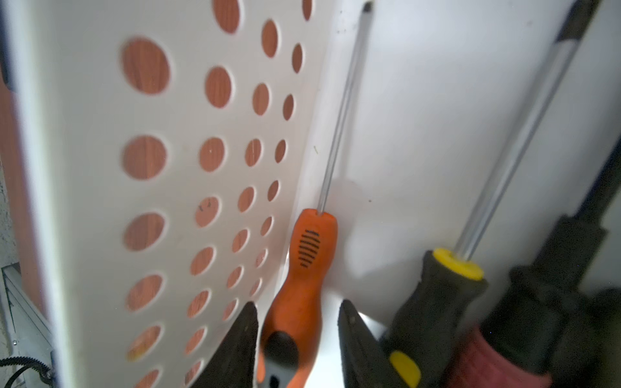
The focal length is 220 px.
What's the horizontal offset of the orange-handled driver at 292,326 from the tool tip in this view? No need to be exact.
2 millimetres to the left

